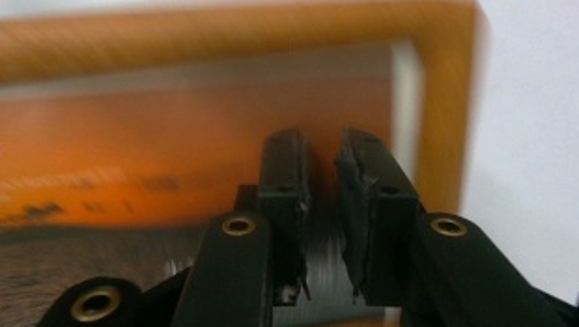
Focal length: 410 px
**Question:** i need the depth for the spot at <572, 86>
**Answer:** 233 millimetres

**Question:** Determine whether the spot at <559, 118> is located at a distance greater than 500 millimetres from the camera. (yes/no)
**Answer:** no

**Question:** The spot at <266, 206> is how far from the camera?
**Answer:** 76 millimetres

**Question:** Report the point-to-point distance between the spot at <490, 161> and the spot at <221, 255>.
**Answer:** 181 millimetres

**Question:** Tell me the distance from the viewpoint to the spot at <490, 161>.
**Answer:** 205 millimetres

